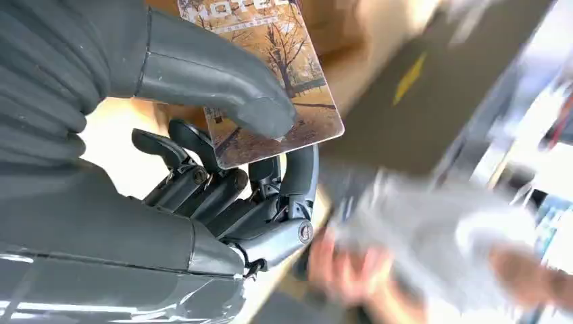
Question: At what distance from the camera does the spot at pixel <137, 156> appear (centimetres)?
Answer: 28.6

Question: Give the depth of the spot at pixel <464, 120> relative to the camera. I need it in centimetres.
Answer: 28.1

Question: Please report the distance between the lens and the spot at pixel <445, 143>. I need it in centimetres.
Answer: 27.8

Question: what's the real distance the spot at pixel <445, 143> to the spot at pixel <464, 120>
I need it in centimetres.
Answer: 3.1

